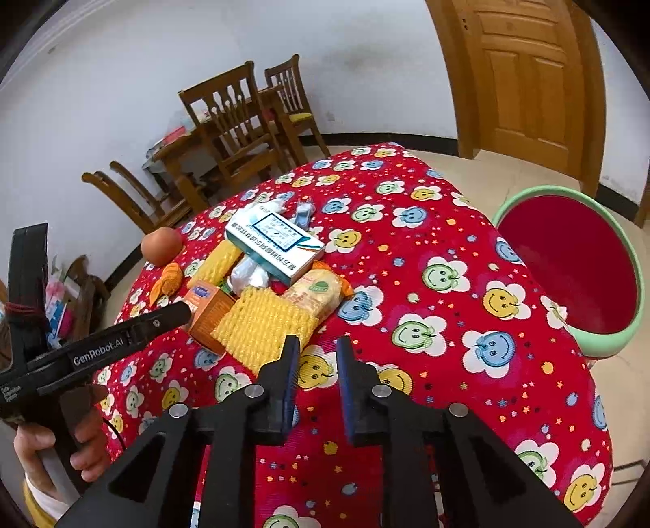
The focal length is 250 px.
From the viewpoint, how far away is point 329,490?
4.25 inches

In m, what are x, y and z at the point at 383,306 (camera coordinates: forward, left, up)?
(0.184, -0.048, -0.021)

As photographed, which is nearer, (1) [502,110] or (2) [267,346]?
(2) [267,346]

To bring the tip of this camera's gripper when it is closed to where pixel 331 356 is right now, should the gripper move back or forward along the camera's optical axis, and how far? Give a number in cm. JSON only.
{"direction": "forward", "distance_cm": 4.1}

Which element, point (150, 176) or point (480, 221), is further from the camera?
point (150, 176)

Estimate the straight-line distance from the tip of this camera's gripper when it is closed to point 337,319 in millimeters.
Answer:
60

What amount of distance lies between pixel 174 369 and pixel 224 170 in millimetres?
1136

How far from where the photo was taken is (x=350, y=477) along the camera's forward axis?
11.0 cm

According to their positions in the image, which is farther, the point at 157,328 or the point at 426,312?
the point at 426,312

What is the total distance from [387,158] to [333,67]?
175.7 cm

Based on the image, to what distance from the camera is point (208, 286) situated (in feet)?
0.666

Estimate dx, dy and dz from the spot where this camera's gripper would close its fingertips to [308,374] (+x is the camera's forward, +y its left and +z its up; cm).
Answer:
(3.8, 0.9, -3.1)

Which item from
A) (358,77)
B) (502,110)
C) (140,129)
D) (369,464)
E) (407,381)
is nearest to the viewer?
(369,464)

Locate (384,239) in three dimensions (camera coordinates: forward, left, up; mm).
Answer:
(231, -61, 36)

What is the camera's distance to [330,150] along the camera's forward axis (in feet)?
6.619

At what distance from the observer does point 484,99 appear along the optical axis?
102.9 cm

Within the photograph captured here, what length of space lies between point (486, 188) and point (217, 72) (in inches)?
102.93

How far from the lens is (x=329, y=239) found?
0.260 metres

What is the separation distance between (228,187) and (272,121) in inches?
20.68

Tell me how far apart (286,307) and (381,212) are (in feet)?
0.521

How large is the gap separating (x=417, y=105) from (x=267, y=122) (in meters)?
0.987

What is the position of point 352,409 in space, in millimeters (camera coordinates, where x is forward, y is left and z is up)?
(72, -10, -42)

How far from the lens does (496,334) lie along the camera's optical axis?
133mm

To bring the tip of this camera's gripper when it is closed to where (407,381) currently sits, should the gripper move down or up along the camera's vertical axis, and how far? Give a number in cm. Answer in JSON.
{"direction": "down", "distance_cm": 2.7}

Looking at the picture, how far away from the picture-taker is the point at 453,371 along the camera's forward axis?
0.434 feet

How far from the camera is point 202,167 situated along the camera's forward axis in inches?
78.83

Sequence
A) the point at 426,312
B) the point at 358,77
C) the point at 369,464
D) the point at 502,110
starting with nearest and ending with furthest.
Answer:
the point at 369,464
the point at 426,312
the point at 502,110
the point at 358,77
